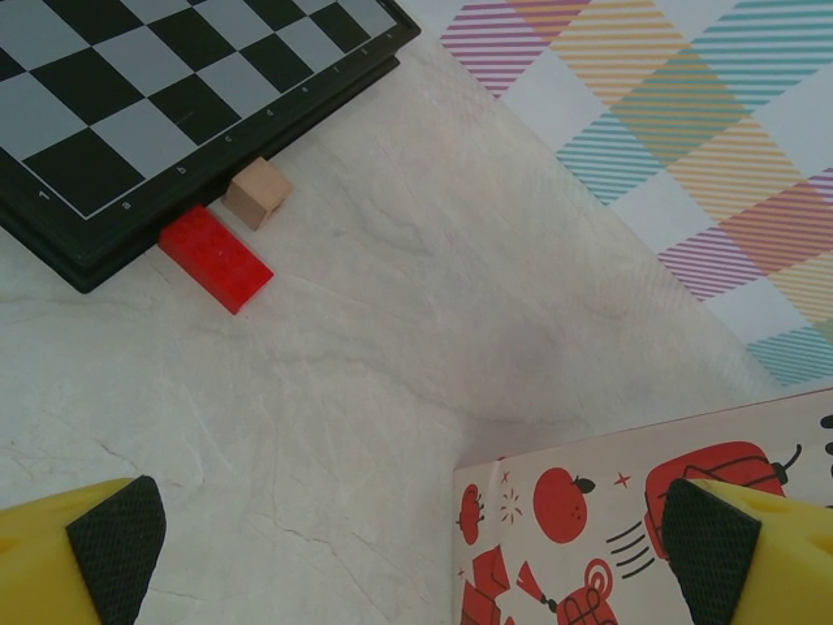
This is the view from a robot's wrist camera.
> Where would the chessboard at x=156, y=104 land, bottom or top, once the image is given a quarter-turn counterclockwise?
Bottom
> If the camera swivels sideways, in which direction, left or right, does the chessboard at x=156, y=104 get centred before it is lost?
Left
